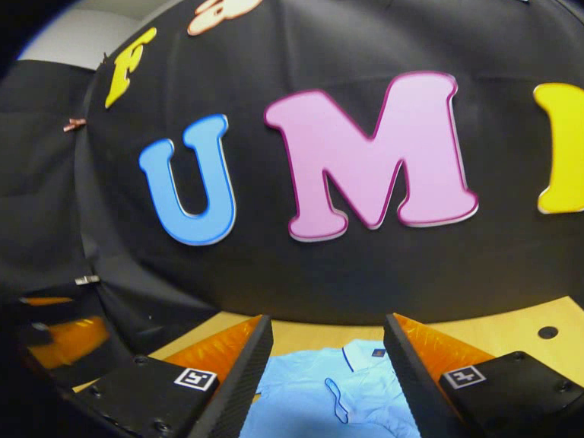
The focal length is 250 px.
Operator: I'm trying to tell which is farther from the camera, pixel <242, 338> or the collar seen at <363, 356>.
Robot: The collar seen at <363, 356>, I'd say.
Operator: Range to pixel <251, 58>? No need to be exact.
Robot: Its depth is about 38 centimetres.
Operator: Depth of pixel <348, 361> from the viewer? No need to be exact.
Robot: 42 centimetres or so.
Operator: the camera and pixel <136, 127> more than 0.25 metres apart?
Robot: Yes
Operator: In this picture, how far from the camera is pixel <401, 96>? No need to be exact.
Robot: It's about 31 centimetres away.
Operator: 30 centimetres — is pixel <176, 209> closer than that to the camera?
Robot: No
